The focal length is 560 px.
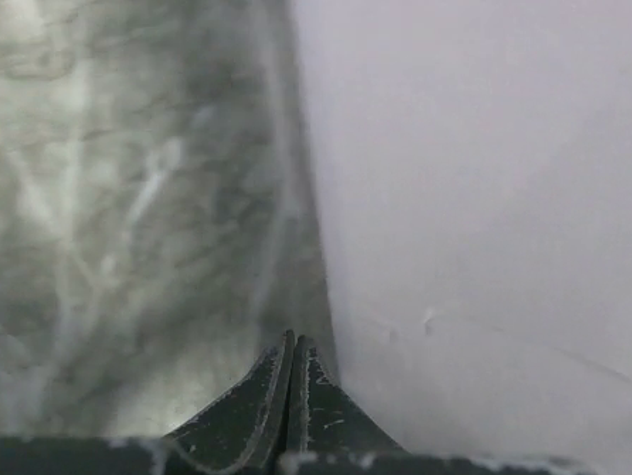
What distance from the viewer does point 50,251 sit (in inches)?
5.06

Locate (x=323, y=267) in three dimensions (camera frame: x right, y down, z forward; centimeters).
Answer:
(0.3, 1.2, 21.6)

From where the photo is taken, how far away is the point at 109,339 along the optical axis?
14.2cm

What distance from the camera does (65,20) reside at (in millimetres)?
128

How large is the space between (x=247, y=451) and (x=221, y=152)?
11.2cm

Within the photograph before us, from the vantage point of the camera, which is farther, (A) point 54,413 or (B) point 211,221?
(B) point 211,221

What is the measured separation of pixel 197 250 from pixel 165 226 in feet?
0.046

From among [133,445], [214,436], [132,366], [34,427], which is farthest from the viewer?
[132,366]

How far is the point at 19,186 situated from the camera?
122 mm

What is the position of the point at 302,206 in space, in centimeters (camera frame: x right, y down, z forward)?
(-0.5, -1.1, 20.3)

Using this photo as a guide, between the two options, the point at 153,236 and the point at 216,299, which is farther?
the point at 216,299

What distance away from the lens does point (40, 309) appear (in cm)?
12.7

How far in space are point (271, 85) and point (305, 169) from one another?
0.107 ft

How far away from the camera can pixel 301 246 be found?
20.4 cm

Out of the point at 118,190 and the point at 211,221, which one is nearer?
the point at 118,190

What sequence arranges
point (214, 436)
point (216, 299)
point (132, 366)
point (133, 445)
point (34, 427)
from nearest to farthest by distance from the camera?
1. point (133, 445)
2. point (214, 436)
3. point (34, 427)
4. point (132, 366)
5. point (216, 299)

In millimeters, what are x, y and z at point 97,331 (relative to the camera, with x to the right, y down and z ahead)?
(-56, 24, 140)

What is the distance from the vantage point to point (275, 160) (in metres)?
0.189

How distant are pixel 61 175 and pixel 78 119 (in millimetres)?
14

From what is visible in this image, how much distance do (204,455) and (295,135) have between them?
141mm

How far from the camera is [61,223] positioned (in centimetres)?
13.0

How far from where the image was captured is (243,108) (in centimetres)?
17.5

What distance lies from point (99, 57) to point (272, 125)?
6.3 cm
